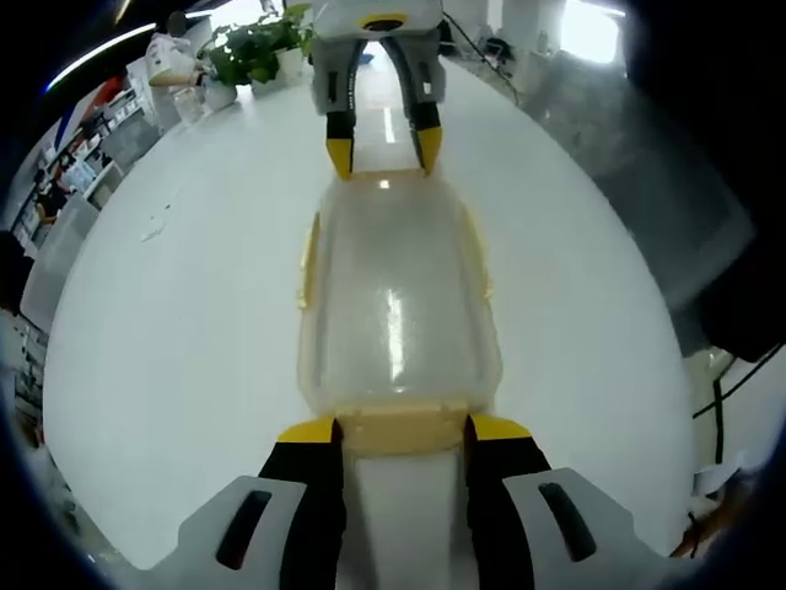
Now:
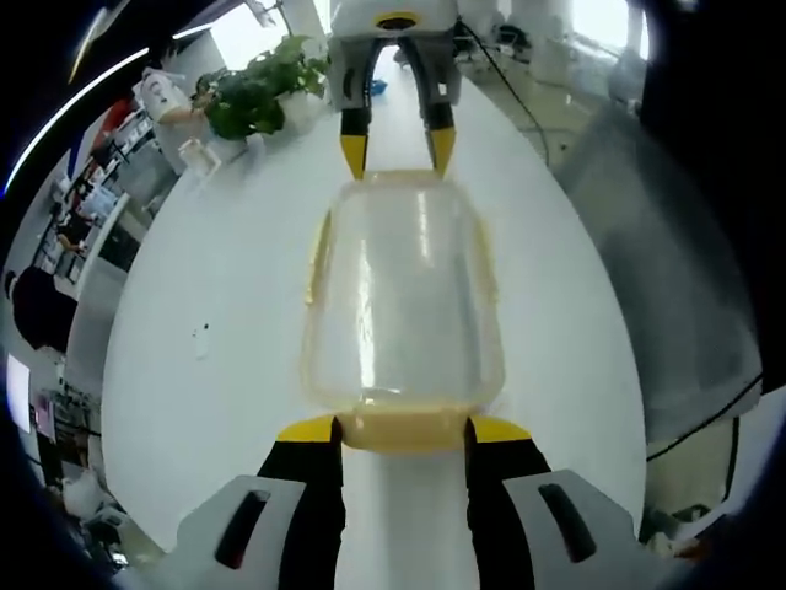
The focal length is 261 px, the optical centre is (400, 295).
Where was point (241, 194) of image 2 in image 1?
[227, 124]
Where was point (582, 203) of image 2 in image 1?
[548, 128]
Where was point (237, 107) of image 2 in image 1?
[239, 57]
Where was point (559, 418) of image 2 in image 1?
[563, 251]
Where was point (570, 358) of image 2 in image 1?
[556, 203]
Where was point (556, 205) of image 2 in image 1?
[523, 121]
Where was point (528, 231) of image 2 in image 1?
[497, 127]
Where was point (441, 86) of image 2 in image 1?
moved
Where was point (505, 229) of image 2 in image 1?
[475, 124]
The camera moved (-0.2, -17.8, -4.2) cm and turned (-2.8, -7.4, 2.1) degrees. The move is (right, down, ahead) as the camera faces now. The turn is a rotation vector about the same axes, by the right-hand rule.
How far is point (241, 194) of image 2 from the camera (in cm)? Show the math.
In image 1: (227, 124)
Lens distortion: too large to triangulate
Depth ≈ 48.3 cm
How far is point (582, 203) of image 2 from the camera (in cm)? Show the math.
In image 1: (548, 128)
Lens distortion: too large to triangulate
Depth ≈ 33.3 cm
